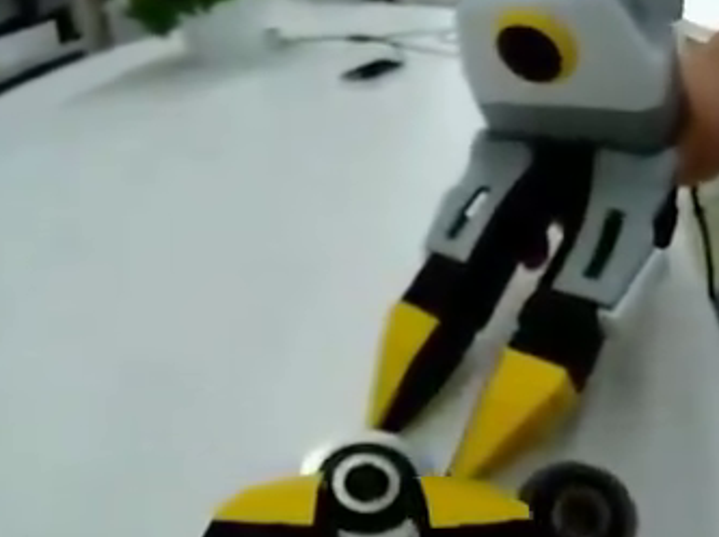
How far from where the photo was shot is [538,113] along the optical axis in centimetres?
14.6

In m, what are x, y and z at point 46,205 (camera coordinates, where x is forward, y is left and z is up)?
(0.304, 0.251, 0.049)

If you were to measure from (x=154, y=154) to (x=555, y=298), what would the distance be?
35.8 cm

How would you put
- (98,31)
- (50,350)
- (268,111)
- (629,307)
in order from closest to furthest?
(50,350)
(629,307)
(268,111)
(98,31)

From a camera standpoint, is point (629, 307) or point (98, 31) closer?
point (629, 307)

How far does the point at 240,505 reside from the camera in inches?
3.44

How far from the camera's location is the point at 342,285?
227 mm

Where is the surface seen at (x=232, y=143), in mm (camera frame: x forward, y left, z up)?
(381, 111, 109)

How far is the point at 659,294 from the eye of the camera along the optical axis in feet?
0.71

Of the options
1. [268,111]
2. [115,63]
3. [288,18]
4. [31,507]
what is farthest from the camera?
[288,18]

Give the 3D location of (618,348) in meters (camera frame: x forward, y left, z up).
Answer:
(0.188, -0.120, -0.037)

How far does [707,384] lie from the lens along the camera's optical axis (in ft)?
0.54

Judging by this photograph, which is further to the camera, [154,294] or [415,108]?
[415,108]

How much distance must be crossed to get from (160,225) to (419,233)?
16.2cm

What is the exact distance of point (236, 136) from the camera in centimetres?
39.1

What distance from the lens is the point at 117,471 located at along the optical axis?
14.1 cm

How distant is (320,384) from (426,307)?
0.174 feet

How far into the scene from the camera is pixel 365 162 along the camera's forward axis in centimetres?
34.0

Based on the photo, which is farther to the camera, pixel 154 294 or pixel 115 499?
pixel 154 294

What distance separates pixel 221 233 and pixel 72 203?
14.8cm

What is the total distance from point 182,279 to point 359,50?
61.9 cm

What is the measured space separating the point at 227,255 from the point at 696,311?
0.26 meters

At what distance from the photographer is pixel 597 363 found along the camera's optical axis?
0.595 ft
